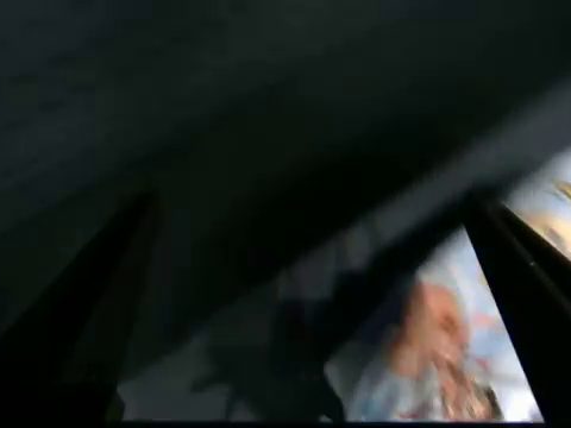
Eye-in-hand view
The camera is separated from the pack near (464, 345) by 6.3 inches.
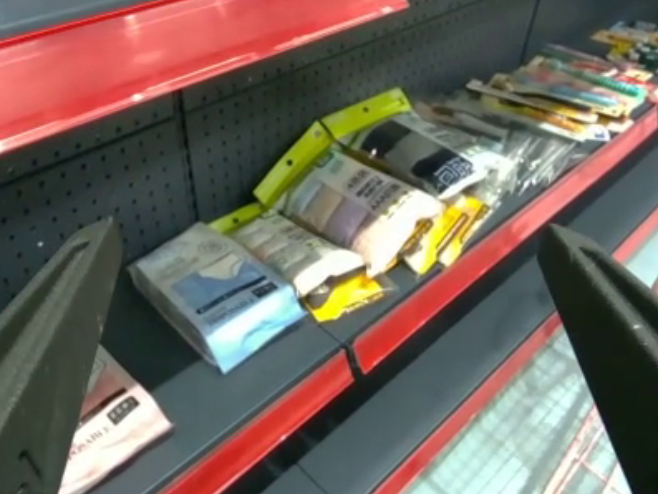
The camera is separated from point (141, 292) by 25.9 inches.
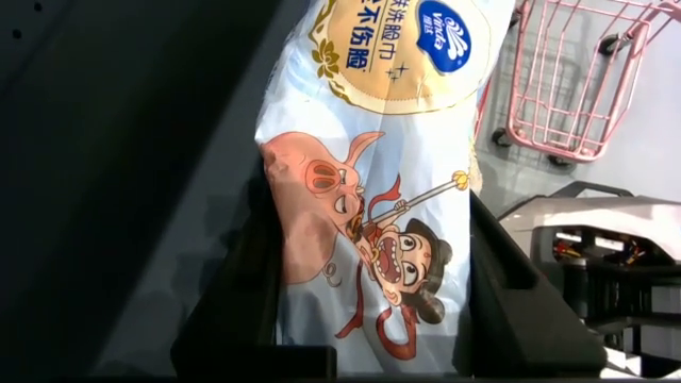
The camera is separated from the pink cart near (575, 75) by 45.0 inches.
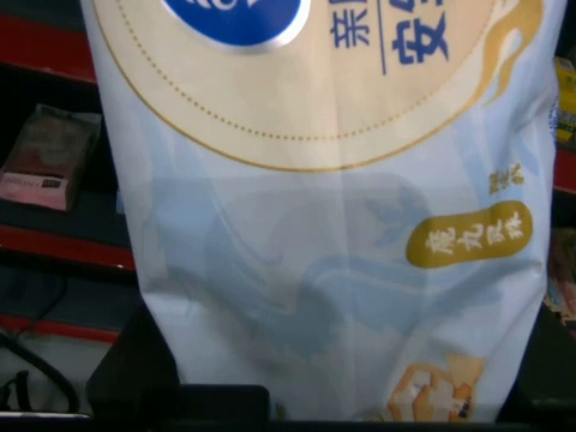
The camera is separated from point (71, 276) by 39.8 inches.
